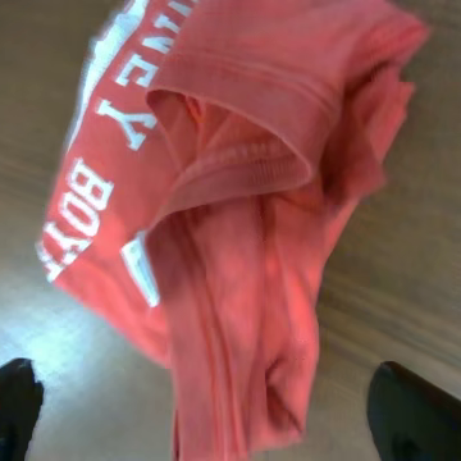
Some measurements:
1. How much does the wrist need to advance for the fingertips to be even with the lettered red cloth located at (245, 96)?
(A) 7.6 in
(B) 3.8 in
B
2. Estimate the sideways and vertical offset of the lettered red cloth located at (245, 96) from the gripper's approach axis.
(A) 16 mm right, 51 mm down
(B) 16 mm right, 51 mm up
B
